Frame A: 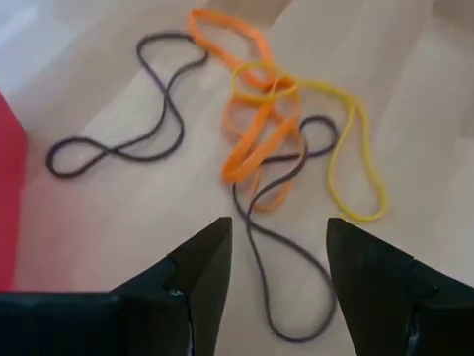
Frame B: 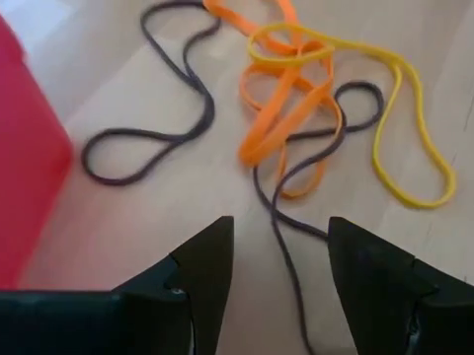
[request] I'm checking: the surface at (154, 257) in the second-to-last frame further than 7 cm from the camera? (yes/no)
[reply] yes
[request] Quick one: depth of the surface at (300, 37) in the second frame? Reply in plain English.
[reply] 16.6 cm from the camera.
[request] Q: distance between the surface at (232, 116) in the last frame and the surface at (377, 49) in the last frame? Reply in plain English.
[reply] 8.2 cm
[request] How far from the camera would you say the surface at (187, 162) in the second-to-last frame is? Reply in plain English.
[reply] The surface at (187, 162) in the second-to-last frame sits about 17.3 cm away.
